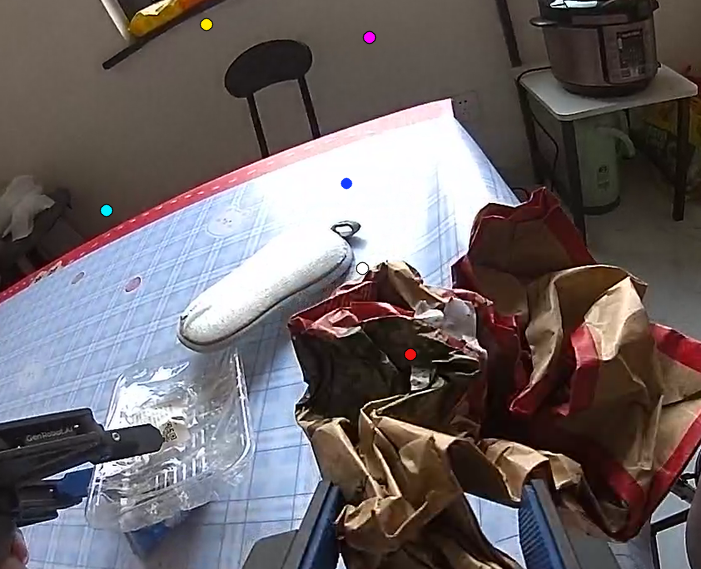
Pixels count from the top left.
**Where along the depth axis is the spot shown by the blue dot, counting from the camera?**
about 0.528 metres

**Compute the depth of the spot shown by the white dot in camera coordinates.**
about 0.416 metres

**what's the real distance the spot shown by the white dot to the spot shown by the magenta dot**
about 1.112 metres

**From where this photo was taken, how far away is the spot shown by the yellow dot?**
about 1.233 metres

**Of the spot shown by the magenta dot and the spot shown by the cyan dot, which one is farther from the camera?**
the spot shown by the cyan dot

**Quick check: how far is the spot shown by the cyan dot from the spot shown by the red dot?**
about 1.669 metres

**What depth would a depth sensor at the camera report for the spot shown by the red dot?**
about 0.140 metres

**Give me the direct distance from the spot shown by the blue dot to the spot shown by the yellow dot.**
about 1.014 metres

